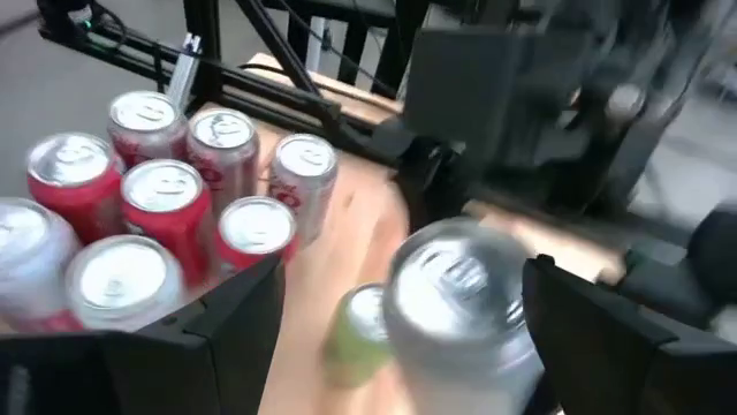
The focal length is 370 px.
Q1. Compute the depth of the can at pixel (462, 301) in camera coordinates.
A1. In camera coordinates, the can at pixel (462, 301) has a depth of 133 millimetres.

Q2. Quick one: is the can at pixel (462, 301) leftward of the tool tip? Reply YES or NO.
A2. NO

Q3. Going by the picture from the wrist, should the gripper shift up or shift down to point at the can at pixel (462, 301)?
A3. To be aimed dead at the can at pixel (462, 301), I should move in my camera view down.

